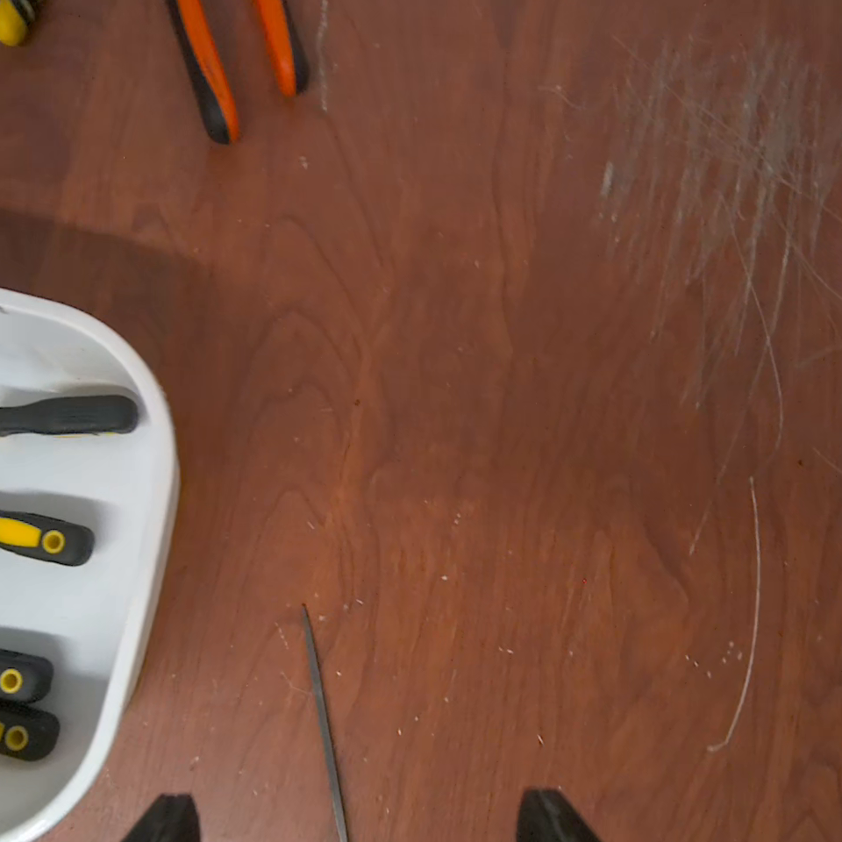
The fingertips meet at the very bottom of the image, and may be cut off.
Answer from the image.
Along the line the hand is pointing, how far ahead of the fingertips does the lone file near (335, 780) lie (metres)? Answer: In the gripper's forward direction, the gap from the tips to the lone file near (335, 780) measures 0.107 metres.
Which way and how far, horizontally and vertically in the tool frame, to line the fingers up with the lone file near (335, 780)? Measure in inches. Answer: Aligning the claw with the lone file near (335, 780) in the gripper frame takes 0.6 inches left and 4.7 inches down.
